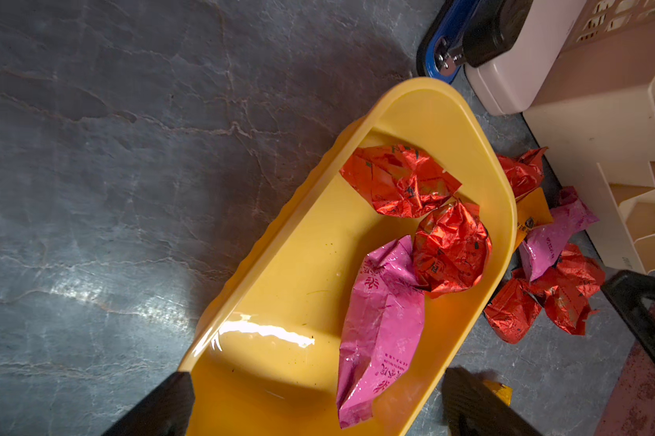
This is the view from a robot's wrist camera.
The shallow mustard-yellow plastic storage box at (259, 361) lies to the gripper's left.
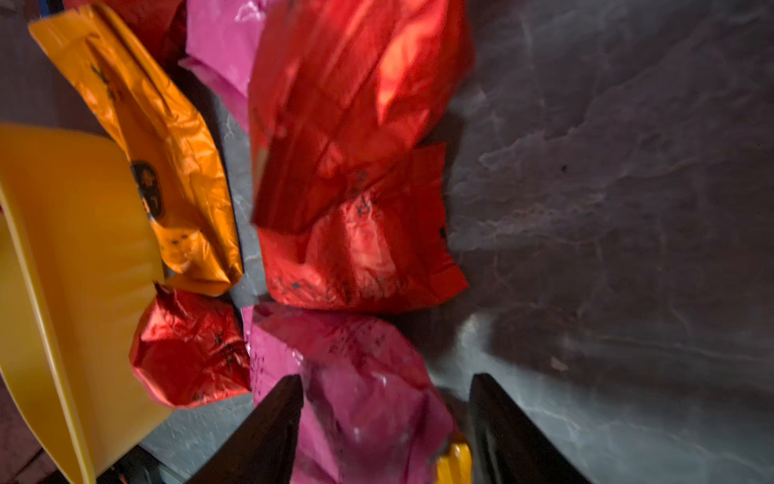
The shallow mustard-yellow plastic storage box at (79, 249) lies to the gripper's left.
